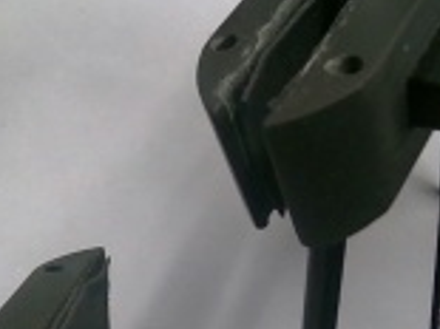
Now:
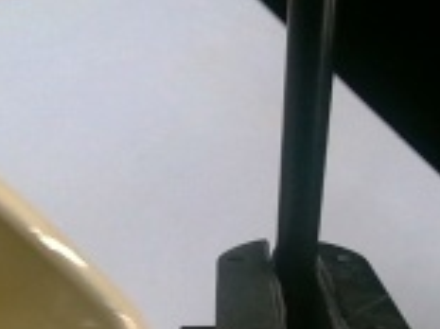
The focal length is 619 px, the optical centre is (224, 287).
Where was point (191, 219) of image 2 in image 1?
out of view
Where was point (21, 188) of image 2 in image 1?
out of view
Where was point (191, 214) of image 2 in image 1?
out of view
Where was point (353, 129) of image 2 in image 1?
out of view
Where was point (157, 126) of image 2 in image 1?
out of view
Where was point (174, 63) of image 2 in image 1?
out of view
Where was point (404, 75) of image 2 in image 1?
out of view
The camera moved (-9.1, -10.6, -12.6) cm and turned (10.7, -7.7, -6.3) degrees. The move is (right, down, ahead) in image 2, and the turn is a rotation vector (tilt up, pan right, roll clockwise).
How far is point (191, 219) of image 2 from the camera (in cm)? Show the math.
Match in image 1: out of view, so can't triangulate
Depth ≈ 36.2 cm
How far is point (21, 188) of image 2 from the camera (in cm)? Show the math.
Match in image 1: out of view, so can't triangulate
Depth ≈ 30.6 cm
